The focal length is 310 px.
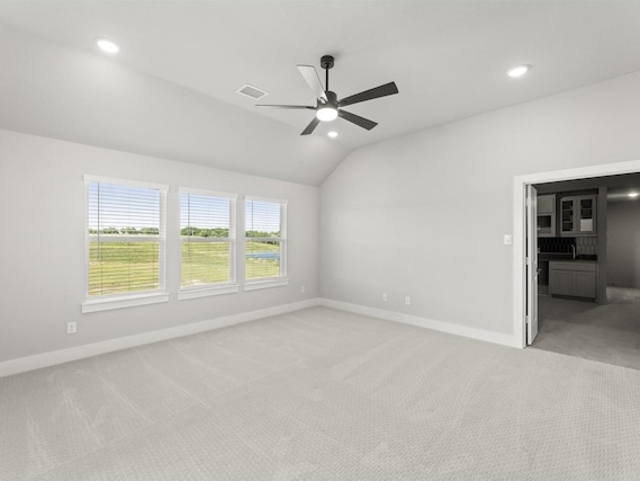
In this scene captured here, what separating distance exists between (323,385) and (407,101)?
337 centimetres

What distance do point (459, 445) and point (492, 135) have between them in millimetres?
3695

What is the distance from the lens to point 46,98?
3.02 m

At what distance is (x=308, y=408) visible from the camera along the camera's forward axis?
2.56 m

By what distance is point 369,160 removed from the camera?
559 cm

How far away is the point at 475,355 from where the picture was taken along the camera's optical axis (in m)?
3.70

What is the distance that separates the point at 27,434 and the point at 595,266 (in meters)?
9.15

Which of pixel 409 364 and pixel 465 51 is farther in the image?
pixel 409 364

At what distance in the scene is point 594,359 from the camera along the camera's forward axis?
11.6ft

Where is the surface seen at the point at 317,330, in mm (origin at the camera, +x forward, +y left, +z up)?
(4726, 36, -1372)

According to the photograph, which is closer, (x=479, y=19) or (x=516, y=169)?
(x=479, y=19)

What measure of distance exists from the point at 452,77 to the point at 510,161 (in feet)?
4.86

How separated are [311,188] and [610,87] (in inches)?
178

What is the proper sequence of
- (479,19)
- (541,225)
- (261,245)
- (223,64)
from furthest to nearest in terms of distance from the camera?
(541,225)
(261,245)
(223,64)
(479,19)

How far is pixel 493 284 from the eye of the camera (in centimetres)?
418

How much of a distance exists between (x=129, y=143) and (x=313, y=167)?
300cm

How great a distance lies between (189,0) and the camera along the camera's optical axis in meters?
2.15

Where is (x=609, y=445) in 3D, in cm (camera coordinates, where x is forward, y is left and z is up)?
(210, -193, -137)

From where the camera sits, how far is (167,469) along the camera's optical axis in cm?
187

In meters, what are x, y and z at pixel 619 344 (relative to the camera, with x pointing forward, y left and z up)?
(4.02, -3.83, -1.33)

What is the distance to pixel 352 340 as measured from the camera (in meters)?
4.24

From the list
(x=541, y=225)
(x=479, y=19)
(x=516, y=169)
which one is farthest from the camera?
(x=541, y=225)

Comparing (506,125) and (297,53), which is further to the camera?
(506,125)
